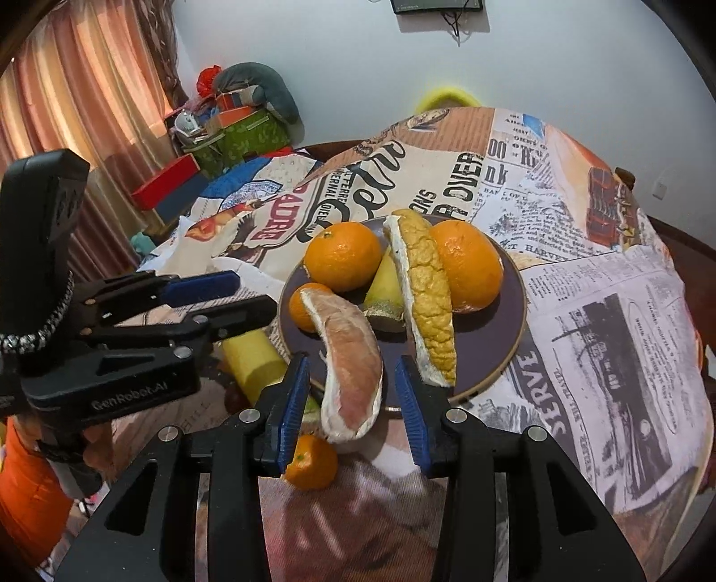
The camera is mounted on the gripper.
1. Which object lies further away from the lens, the dark round plate at column 506, row 323 or the peeled pomelo segment at column 354, row 376? Tell me briefly.
The dark round plate is farther.
2. Give the depth of the loose mandarin at column 311, row 464 relative to the camera. Tell me briefly.
That's 13 centimetres.
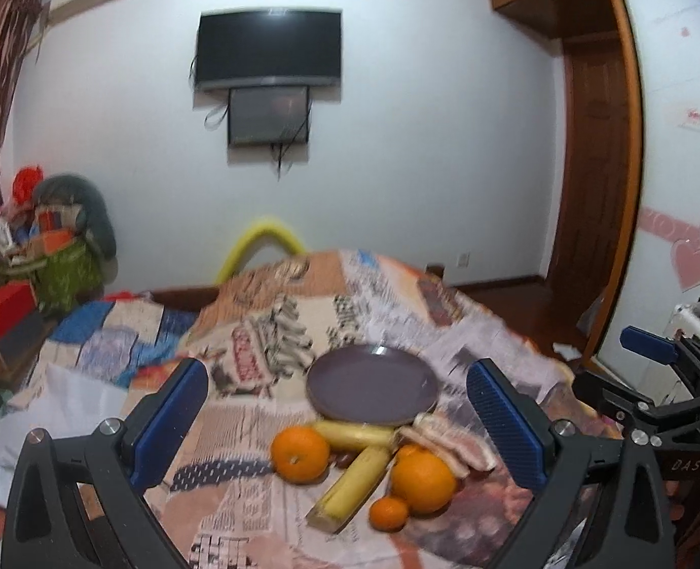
3. Which object lies further away from the lens, pixel column 488, row 138 or the newspaper-print tablecloth at column 255, row 350? Tell me briefly.
Pixel column 488, row 138 is farther.
4. Give the depth of pixel column 512, row 38 relative to the camera. Tell me briefly.
That's 144 centimetres.
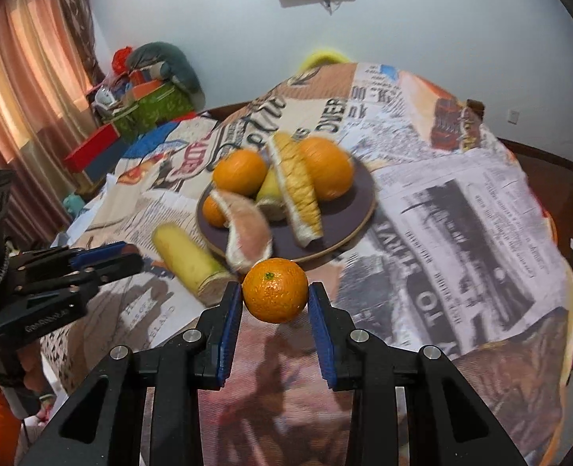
5. Which object lies further away from the lens, the newspaper-print cloth at column 458, row 226 or the mandarin at column 276, row 289? Tell me briefly.
The newspaper-print cloth is farther.
6. Give the depth of the dark round plate at column 359, row 202 relative to the camera. Tell me briefly.
That's 23 centimetres.
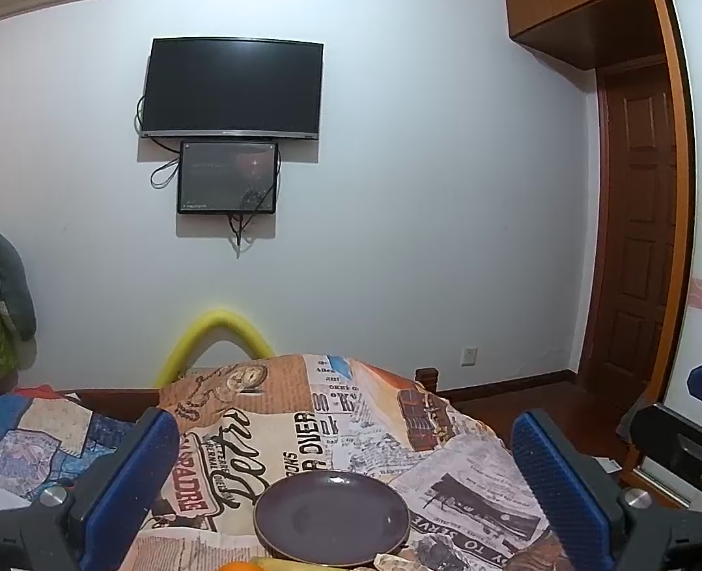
7. Which object lies further away from the lens, the newspaper-print cloth at column 280, row 438 or the dark purple plate at column 333, row 510? Tell me briefly.
The newspaper-print cloth is farther.
8. Give the depth of the yellow foam tube at column 215, row 320 relative to the camera. Tell me briefly.
That's 160 centimetres.
